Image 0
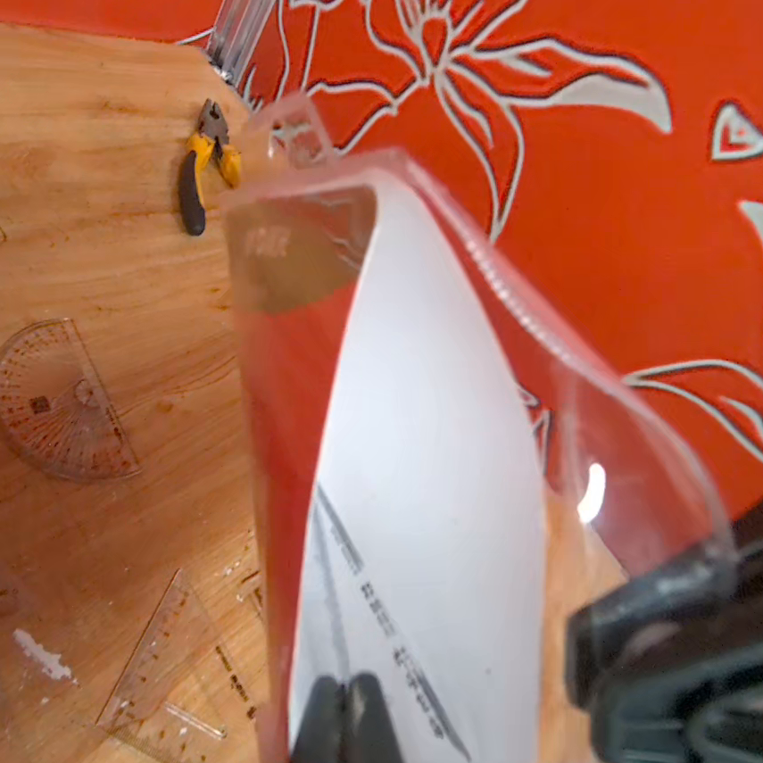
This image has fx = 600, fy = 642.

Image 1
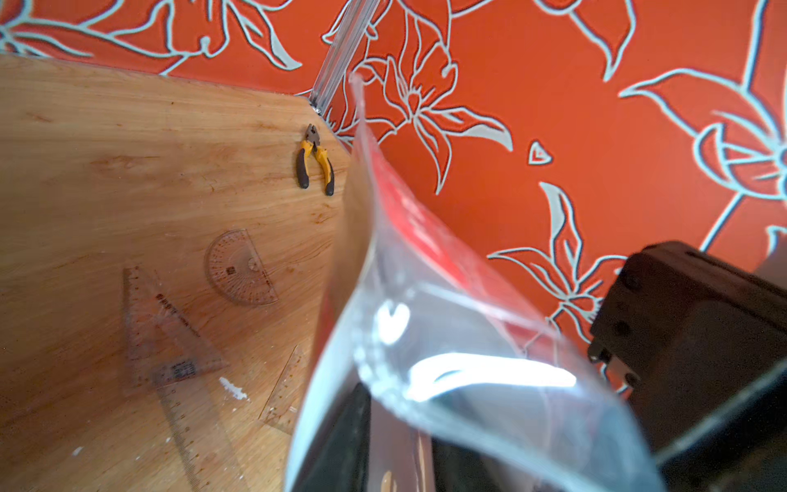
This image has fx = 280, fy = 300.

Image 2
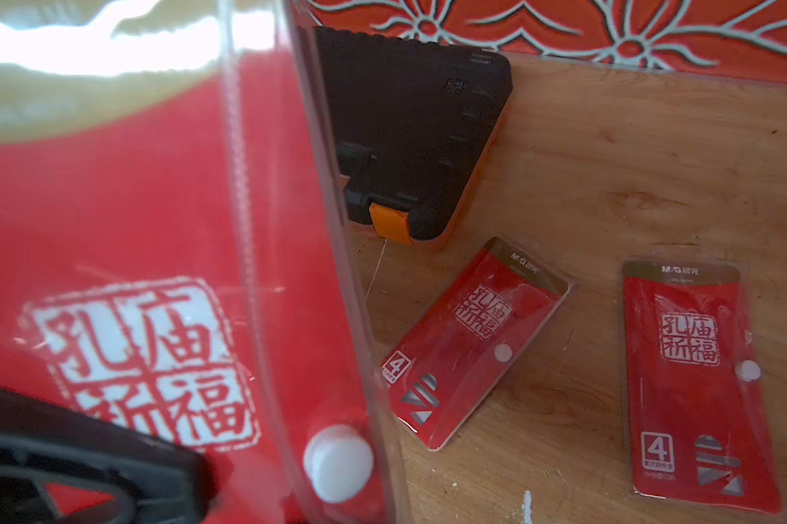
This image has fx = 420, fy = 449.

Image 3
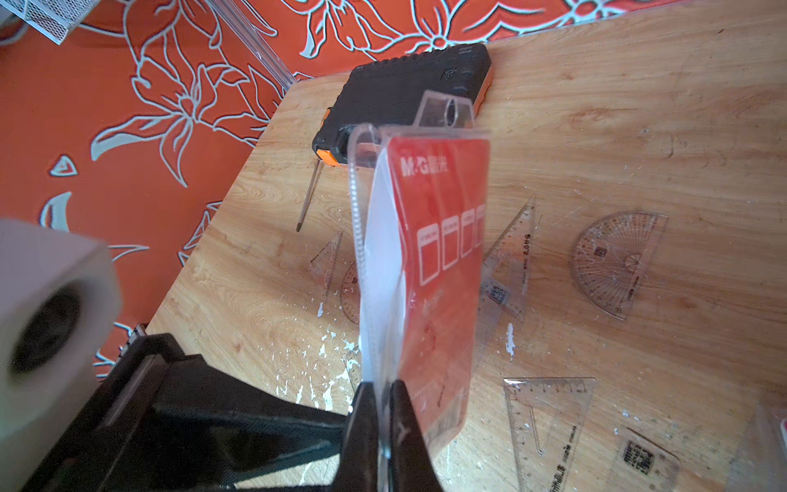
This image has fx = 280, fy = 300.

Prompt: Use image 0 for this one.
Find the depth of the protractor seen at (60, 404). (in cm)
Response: Around 31.4 cm.

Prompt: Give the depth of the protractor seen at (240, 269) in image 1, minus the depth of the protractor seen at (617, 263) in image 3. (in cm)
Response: 6.1 cm.

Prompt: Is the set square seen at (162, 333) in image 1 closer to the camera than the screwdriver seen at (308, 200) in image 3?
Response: Yes.

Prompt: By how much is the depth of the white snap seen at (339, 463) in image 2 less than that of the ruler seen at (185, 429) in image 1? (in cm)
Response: 13.0 cm.

